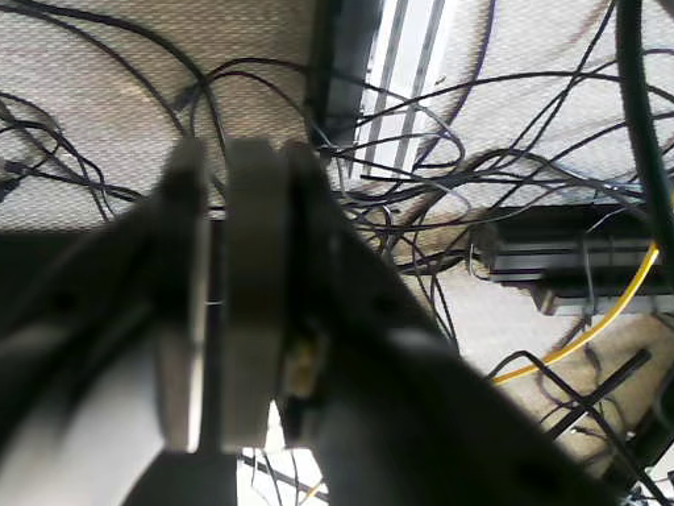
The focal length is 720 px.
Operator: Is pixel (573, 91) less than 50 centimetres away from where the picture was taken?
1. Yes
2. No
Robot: 2
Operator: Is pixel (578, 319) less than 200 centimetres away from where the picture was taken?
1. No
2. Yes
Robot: 2
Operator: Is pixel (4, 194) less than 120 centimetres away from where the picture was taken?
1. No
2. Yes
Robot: 2
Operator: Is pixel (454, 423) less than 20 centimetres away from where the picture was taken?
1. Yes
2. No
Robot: 1
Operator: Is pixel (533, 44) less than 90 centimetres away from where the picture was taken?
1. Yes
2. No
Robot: 1
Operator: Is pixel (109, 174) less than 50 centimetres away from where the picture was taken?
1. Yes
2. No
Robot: 2
